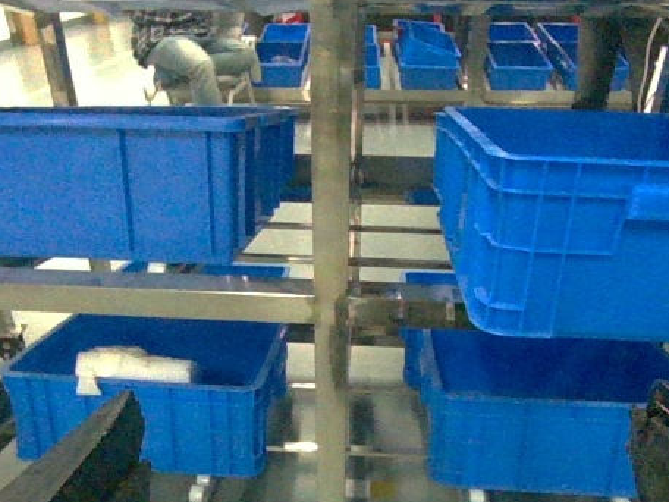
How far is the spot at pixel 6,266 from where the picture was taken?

~75.4 cm.

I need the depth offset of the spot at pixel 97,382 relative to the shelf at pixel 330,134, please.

~32.3 cm.

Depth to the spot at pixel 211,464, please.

~93.4 cm.

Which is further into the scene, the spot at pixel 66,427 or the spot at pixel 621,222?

The spot at pixel 66,427.

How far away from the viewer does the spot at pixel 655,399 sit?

~9.5 cm.

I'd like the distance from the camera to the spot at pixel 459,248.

~65.2 cm.

